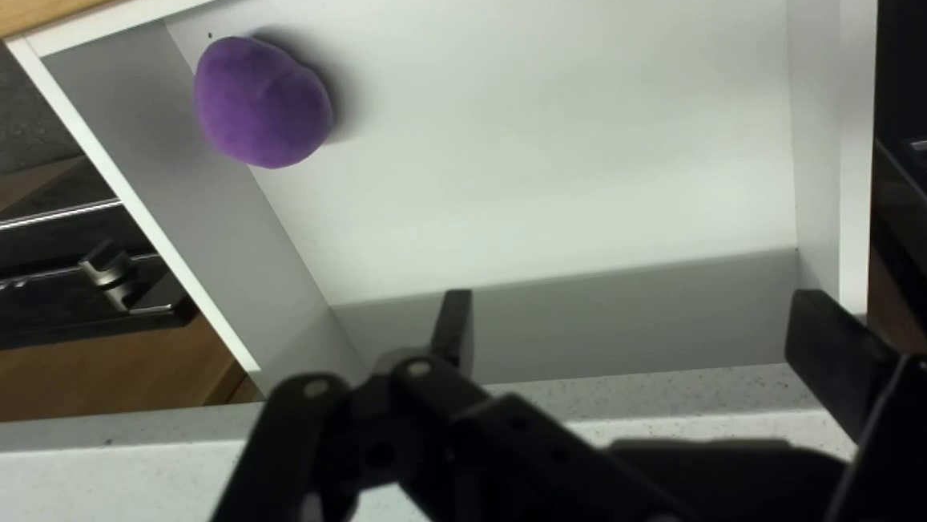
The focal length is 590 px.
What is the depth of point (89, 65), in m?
0.315
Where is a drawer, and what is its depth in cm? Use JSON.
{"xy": [593, 158], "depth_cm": 38.0}
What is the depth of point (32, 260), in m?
0.669
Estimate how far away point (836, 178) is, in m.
0.271
